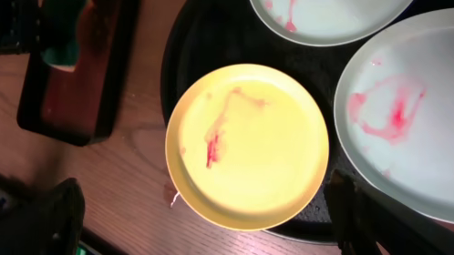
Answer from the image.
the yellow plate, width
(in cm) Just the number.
19

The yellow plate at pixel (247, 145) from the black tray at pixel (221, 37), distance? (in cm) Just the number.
15

